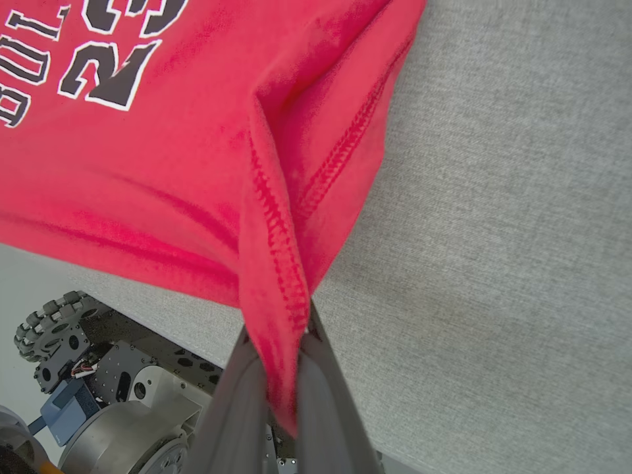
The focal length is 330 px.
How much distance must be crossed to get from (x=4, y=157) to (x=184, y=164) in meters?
0.137

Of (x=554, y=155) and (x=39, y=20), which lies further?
(x=39, y=20)

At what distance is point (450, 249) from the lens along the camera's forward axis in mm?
154

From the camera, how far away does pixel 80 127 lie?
0.176m

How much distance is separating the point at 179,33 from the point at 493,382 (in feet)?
0.746

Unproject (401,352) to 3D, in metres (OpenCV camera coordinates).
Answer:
(0.041, 0.056, 0.163)

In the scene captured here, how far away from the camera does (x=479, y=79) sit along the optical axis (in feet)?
0.480

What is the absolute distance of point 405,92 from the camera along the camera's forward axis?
151 millimetres

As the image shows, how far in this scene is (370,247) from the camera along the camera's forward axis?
16.0cm

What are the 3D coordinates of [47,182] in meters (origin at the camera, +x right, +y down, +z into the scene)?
(-0.159, -0.033, 0.175)

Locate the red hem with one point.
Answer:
(278, 276)

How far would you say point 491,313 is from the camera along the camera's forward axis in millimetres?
153

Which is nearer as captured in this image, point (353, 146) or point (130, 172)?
point (353, 146)

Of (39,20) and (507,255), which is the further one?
(39,20)

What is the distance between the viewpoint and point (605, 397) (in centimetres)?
14.4

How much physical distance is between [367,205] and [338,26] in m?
0.077

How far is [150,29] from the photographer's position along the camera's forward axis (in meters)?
0.166

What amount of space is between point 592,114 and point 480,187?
50mm
